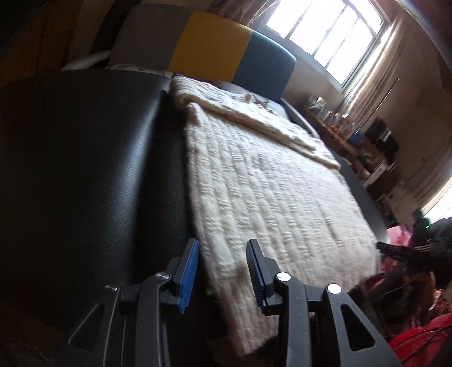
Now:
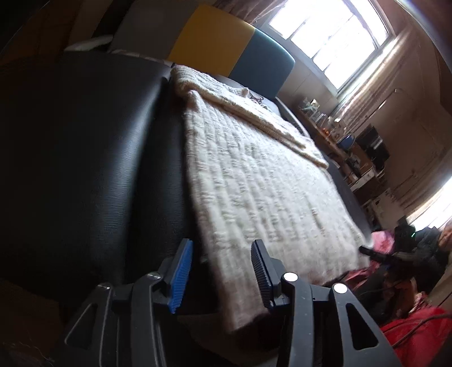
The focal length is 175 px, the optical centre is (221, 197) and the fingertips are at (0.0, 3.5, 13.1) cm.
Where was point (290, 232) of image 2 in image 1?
[303, 249]
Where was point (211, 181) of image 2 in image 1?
[217, 204]
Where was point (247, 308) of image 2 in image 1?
[257, 333]
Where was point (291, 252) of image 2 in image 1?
[305, 271]
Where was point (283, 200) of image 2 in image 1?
[295, 214]
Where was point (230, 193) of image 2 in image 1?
[238, 215]
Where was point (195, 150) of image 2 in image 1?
[197, 171]
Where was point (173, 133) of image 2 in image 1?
[174, 152]
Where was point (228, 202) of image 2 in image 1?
[236, 225]
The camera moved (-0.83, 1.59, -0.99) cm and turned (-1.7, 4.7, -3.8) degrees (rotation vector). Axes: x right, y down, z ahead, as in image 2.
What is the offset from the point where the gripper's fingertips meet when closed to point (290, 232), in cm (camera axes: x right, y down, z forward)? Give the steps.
Match in image 1: (303, 249)
Lens distortion: too large to triangulate
Estimated depth ≈ 18.8 cm
Right of the camera ≈ 7.9 cm
Down from the camera ≈ 4.0 cm
From the fingertips = (right, down, depth) - fingertips = (7.9, 4.0, 18.8) - (0.0, 3.5, 13.1) = (7.9, 0.5, 5.7) cm
Would the fingertips close on that exact spot? no
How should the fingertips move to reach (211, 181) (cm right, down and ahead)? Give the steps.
Match in image 1: (217, 204)
Lens distortion: small
Without the rotation = (217, 204) rotated by (1.7, -4.7, 3.8) degrees = (202, 198)
Shift in y = 198 - 181 = 17 px
Pixels from centre = 198 - 197 = 1 px
Depth = (focal length × move down - pixels from centre × move ahead) / shift = (175 × 1.59 - 1 × (-0.99)) / 17 = (278.25 - (-0.99)) / 17 = 279.24 / 17 = 16.4 cm
Right of the camera = (x - centre x) × depth / focal length = (211 - 221) × 16.4 / 175 = -0.9 cm
Down from the camera = (y - centre y) × depth / focal length = (181 - 197) × 16.4 / 175 = -1.5 cm
From the fingertips = (right, down, depth) - fingertips = (-0.9, -1.5, 16.4) - (0.0, 3.5, 13.1) = (-0.9, -5.0, 3.3) cm
Would the fingertips close on that exact spot? no
